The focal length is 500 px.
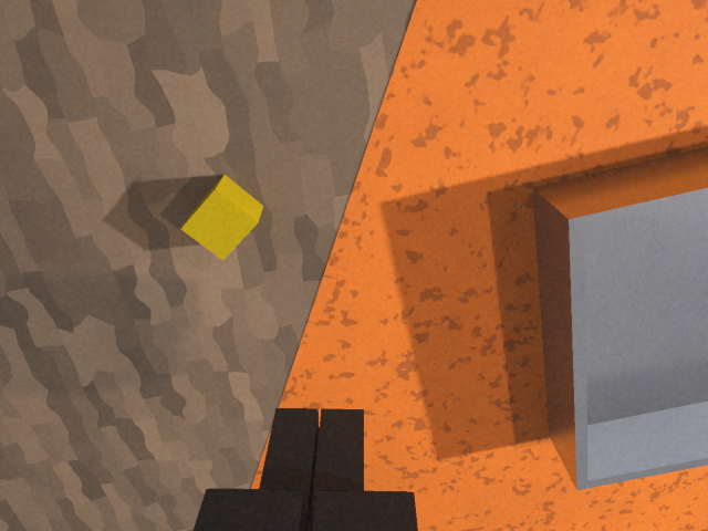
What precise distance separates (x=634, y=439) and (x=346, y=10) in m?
0.246

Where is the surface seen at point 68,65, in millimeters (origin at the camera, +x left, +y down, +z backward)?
(103, -72, -179)

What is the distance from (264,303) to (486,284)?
103 millimetres

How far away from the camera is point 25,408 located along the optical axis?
0.822ft

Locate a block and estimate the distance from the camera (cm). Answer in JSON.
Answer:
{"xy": [224, 218], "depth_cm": 18.9}

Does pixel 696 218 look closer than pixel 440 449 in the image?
Yes

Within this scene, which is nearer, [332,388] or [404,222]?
[404,222]

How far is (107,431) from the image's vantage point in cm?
26.0

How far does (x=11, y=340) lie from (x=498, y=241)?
0.750ft

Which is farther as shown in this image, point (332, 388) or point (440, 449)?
point (440, 449)

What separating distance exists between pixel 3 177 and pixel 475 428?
251mm

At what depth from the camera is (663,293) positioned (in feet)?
0.762

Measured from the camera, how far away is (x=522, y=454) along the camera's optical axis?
0.282 m

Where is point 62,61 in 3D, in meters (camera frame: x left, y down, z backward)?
(0.105, -0.073, -0.178)

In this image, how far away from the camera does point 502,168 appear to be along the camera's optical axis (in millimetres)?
204

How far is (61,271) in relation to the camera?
0.216m

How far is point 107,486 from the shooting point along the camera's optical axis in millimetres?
279

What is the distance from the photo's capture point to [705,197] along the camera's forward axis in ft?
0.575
